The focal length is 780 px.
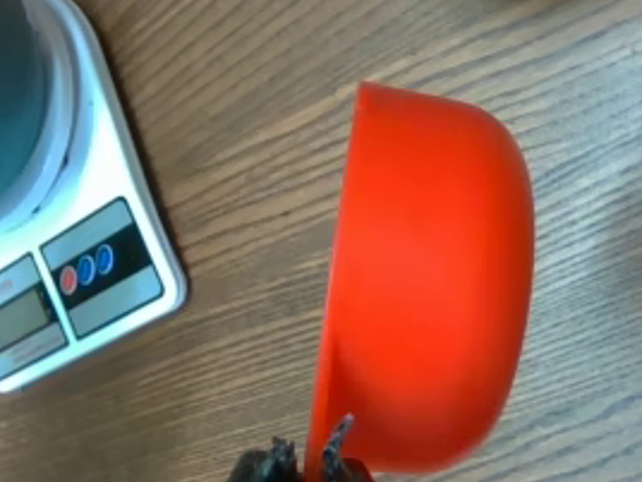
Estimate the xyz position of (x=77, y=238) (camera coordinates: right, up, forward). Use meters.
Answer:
(-0.128, 0.002, 0.408)

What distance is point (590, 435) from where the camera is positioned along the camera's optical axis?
30.6 centimetres

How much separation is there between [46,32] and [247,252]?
0.504 ft

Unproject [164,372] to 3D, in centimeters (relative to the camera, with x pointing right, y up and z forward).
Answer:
(-8.2, -6.8, 40.8)

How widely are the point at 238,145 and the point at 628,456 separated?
22.2 centimetres

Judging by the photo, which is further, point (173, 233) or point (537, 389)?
point (173, 233)

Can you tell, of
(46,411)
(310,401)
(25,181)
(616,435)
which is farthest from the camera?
(46,411)

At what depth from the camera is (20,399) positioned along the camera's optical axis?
18.13 inches

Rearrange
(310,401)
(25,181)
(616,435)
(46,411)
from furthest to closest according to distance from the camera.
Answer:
(46,411)
(25,181)
(310,401)
(616,435)

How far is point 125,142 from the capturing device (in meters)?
0.398

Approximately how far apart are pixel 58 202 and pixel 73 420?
124 mm

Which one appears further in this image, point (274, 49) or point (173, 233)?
point (173, 233)

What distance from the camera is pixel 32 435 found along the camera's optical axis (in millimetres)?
456

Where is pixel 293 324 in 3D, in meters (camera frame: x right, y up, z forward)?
(-0.013, -0.039, 0.371)

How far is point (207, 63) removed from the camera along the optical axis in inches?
15.50

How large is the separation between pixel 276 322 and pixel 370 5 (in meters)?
0.154

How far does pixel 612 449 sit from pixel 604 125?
125 mm

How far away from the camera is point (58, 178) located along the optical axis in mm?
410

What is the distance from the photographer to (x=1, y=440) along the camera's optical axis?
469 mm

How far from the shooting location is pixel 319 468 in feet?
0.289

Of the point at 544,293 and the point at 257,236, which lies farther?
the point at 257,236

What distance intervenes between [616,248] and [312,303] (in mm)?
138

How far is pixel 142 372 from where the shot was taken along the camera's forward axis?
0.416 m
